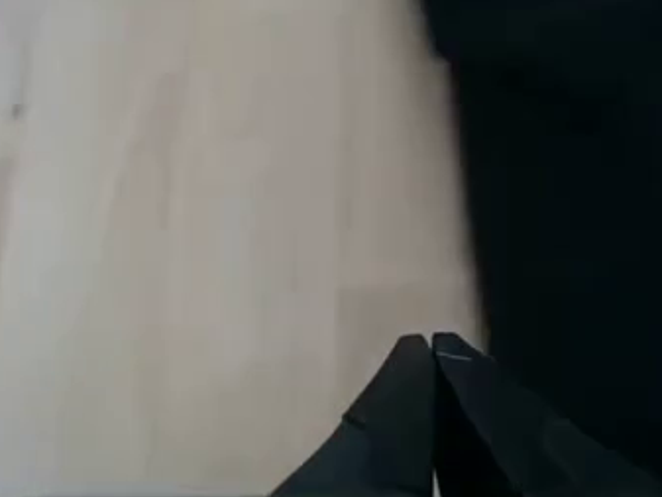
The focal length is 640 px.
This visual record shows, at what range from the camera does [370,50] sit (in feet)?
0.613

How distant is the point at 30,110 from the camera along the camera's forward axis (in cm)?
19.2

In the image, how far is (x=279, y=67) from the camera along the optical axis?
18.8 cm

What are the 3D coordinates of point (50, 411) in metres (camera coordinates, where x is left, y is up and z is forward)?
(0.071, -0.041, 0.163)

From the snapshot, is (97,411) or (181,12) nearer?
(97,411)

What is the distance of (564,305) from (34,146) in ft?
0.502

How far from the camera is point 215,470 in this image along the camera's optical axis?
15.3 centimetres

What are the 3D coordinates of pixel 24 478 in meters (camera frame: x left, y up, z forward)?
(0.075, -0.057, 0.158)

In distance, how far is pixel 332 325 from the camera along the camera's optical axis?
0.530ft

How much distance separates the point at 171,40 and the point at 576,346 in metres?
0.144

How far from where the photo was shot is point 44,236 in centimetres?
17.9

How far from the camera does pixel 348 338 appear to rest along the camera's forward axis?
16.0 cm

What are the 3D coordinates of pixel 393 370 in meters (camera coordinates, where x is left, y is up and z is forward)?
(-0.009, -0.017, 0.088)

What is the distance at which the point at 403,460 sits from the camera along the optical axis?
0.063m

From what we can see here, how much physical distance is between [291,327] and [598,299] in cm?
7.7

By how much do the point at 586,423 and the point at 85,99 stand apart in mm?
163

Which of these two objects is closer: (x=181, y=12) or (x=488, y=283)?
(x=488, y=283)

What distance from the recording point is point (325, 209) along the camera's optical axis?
172 mm

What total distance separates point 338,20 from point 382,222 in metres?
0.066

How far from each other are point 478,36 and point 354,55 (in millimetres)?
36
